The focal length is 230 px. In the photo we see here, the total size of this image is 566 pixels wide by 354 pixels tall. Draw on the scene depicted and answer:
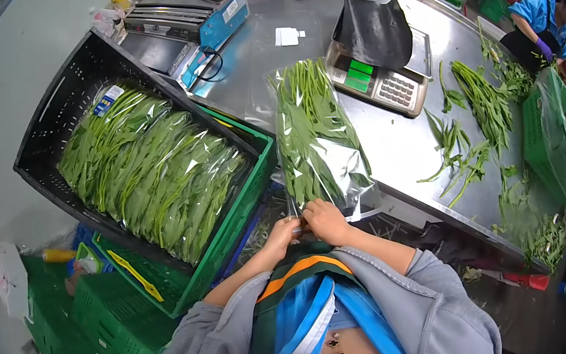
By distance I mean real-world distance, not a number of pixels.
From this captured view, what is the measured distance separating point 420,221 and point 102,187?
4.017ft

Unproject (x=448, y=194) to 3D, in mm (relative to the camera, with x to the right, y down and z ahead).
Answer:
(525, 65, 586)

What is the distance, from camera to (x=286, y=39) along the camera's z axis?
0.745 meters

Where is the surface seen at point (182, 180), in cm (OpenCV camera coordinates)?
(-26.7, 1.1, 56.8)

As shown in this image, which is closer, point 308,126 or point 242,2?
point 308,126

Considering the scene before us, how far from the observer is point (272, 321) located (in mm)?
241

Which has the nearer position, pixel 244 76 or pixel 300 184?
pixel 300 184

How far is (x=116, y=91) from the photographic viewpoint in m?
0.475

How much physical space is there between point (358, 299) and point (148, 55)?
0.941 meters

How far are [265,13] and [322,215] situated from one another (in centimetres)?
86.8

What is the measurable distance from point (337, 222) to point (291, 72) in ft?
1.550

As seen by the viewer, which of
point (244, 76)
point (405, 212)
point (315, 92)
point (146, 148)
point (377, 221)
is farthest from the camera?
point (377, 221)

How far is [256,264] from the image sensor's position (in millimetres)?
425

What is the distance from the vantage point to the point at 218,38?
2.306 ft

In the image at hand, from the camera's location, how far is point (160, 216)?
0.556 metres

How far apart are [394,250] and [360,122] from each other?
0.412 metres

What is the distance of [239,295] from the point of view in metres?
0.288

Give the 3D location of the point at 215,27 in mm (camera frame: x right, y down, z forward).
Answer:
(-237, -514, 647)

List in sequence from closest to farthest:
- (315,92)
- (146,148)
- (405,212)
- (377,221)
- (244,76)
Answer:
(146,148) → (315,92) → (244,76) → (405,212) → (377,221)

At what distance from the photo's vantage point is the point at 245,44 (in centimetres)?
76.3

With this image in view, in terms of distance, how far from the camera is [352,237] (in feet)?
1.386

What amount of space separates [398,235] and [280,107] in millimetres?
1269

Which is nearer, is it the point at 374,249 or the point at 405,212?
the point at 374,249
